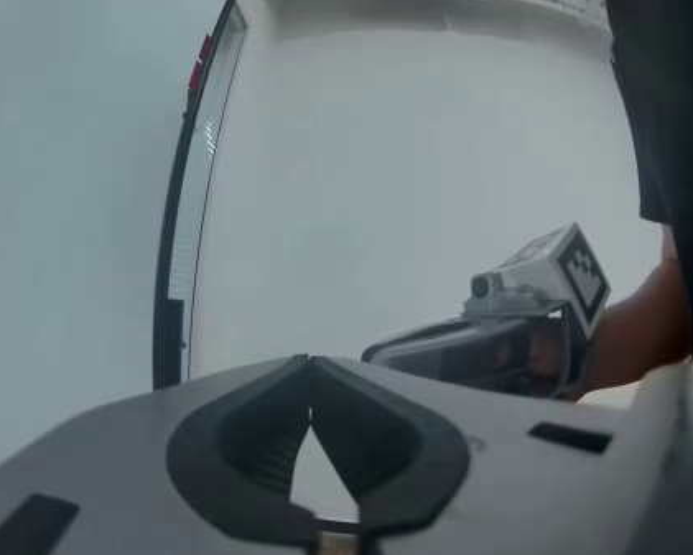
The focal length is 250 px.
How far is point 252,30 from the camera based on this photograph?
800 mm

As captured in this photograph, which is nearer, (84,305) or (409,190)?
(84,305)

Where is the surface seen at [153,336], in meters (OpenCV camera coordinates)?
(-0.219, 0.078, 0.240)

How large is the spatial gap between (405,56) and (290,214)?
3.511 ft

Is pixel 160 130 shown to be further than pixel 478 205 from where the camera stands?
No

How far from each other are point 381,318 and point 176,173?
820 millimetres

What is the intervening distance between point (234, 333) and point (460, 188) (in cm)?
109.2

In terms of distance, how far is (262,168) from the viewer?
98.4 cm

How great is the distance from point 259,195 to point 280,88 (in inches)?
24.60

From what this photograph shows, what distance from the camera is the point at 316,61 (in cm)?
102.5

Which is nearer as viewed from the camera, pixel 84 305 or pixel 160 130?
pixel 84 305

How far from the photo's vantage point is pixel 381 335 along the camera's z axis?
36.89 inches

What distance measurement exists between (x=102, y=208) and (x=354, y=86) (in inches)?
49.36

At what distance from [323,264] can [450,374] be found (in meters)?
0.834

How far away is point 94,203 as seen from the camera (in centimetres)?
14.9

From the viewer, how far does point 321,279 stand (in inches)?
37.49

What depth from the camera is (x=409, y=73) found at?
1.002m

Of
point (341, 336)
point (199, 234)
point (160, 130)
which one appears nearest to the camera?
point (160, 130)

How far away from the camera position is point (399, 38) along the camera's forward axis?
1022mm

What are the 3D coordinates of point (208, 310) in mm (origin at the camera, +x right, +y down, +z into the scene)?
(-485, 131, 808)

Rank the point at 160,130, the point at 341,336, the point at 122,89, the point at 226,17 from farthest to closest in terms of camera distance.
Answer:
the point at 341,336 > the point at 226,17 > the point at 160,130 > the point at 122,89

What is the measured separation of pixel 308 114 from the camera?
1.003 meters

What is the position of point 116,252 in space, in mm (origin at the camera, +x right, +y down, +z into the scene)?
(-223, -16, 182)
